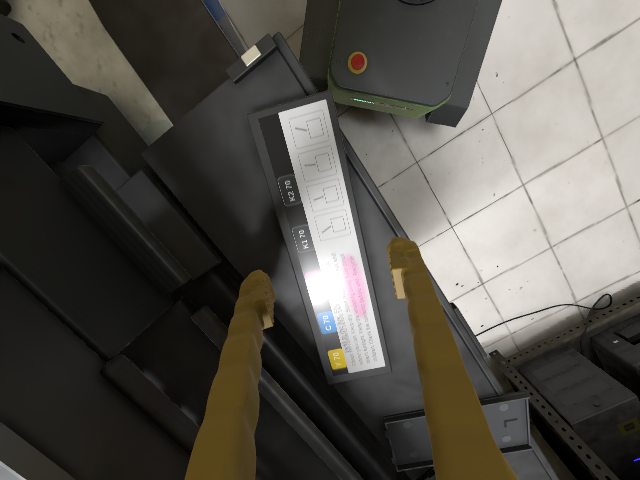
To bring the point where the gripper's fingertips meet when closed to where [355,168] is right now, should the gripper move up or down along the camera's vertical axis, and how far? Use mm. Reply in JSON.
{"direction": "up", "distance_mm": 73}

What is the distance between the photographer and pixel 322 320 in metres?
0.208

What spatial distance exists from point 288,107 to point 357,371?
213mm

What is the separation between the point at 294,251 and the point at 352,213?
0.169 feet

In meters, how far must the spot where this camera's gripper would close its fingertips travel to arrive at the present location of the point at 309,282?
0.033

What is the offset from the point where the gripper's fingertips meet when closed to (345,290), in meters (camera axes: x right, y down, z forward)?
(0.014, 0.018, 0.029)

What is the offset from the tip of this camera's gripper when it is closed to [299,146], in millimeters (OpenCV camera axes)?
(-20, -84, 0)

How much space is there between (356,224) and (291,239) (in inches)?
1.93

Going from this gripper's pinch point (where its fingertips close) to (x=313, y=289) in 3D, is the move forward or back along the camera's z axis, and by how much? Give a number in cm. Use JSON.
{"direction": "forward", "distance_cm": 2.9}

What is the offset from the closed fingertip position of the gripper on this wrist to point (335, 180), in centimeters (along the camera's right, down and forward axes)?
(0.5, -6.2, 0.6)

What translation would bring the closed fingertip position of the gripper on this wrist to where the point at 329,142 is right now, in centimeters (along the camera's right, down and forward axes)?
(0.0, -8.6, -0.1)

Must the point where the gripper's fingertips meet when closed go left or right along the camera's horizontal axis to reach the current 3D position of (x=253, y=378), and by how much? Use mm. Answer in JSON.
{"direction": "left", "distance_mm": 30}

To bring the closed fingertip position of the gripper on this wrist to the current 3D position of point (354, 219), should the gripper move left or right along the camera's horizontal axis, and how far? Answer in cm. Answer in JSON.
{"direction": "right", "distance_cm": 1.9}

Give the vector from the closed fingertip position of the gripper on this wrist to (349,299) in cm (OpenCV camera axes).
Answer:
(1.7, 2.6, 3.1)

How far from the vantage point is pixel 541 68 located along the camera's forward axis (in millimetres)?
840

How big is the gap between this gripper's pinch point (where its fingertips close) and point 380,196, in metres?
0.069

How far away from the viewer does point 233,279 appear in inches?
9.13

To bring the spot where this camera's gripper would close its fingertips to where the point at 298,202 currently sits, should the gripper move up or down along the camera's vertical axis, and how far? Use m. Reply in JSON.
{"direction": "up", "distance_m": 0.048}

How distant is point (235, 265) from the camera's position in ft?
0.682

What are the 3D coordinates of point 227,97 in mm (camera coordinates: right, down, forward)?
(-63, -97, 174)
